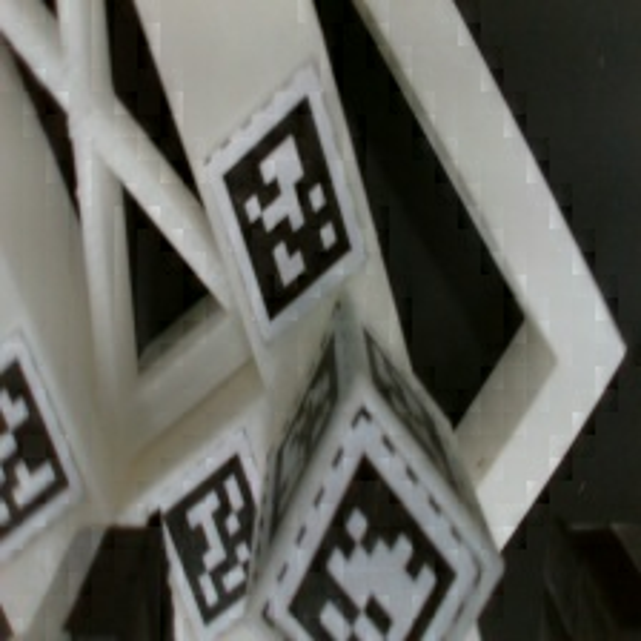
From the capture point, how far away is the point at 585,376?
177mm

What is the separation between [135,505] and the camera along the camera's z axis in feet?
0.351

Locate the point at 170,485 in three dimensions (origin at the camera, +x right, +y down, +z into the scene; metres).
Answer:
(-0.036, 0.022, 0.106)

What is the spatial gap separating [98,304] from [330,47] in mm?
111

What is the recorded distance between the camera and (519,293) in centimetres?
17.7

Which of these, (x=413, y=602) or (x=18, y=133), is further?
(x=18, y=133)

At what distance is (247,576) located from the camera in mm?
110

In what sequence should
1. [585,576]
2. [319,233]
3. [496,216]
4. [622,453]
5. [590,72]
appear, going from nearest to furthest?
[585,576] → [319,233] → [496,216] → [590,72] → [622,453]

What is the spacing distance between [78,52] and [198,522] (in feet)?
0.211

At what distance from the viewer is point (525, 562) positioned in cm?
22.7

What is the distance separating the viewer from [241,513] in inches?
4.23

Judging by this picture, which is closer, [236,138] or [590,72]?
[236,138]

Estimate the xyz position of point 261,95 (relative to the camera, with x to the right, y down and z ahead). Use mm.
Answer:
(-13, -25, 92)

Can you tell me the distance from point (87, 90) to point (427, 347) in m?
0.150

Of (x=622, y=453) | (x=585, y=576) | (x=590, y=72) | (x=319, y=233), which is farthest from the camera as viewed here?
(x=622, y=453)

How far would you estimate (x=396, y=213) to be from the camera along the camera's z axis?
7.66 inches

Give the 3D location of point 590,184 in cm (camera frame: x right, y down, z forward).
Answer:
(11.5, -3.2, 19.6)

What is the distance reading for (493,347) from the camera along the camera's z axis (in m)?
0.206

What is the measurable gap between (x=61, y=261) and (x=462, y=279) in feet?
0.505

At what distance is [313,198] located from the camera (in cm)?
9.5

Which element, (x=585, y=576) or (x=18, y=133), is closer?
(x=585, y=576)

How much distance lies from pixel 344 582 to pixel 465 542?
20 millimetres

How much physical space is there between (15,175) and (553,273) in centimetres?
17.1
